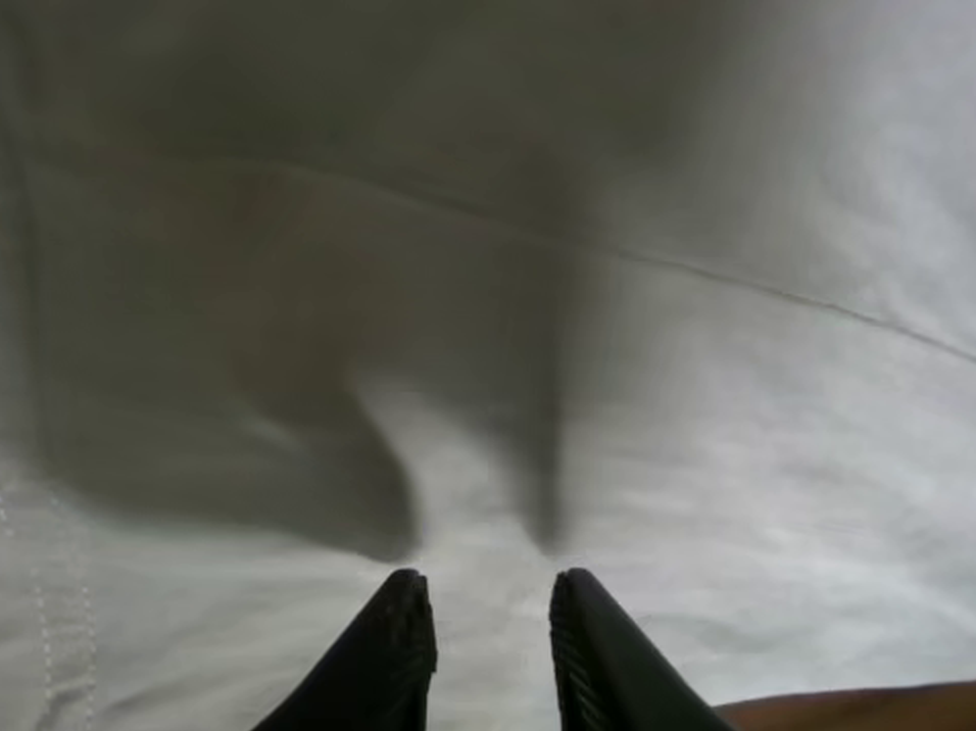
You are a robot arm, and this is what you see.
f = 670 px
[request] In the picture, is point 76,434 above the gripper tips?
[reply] yes
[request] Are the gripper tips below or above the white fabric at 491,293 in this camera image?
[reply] below
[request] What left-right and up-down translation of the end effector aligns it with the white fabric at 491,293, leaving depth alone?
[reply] right: 1 mm and up: 43 mm
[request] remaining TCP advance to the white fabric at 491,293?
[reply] 12 mm
